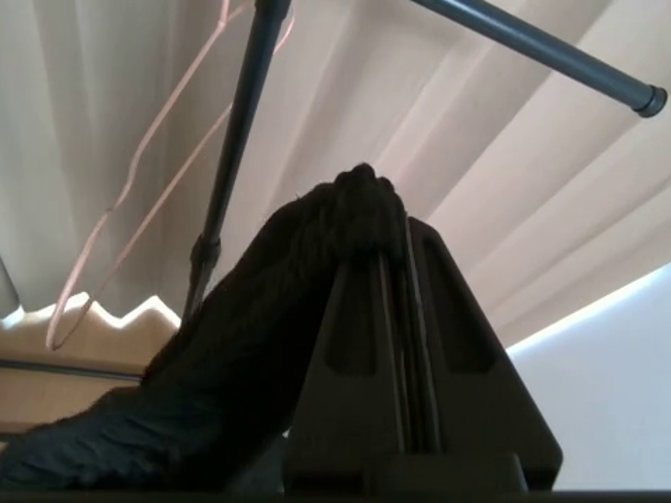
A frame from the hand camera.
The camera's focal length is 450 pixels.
From the lens, pixel (313, 102) is about 71.3 centimetres away.
Of pixel (192, 225) and pixel (125, 113), the camera is closer to pixel (125, 113).
Pixel (401, 73) has a depth from the camera of 64.4 centimetres.
Pixel (332, 63) has a depth from the camera of 65.0 centimetres.
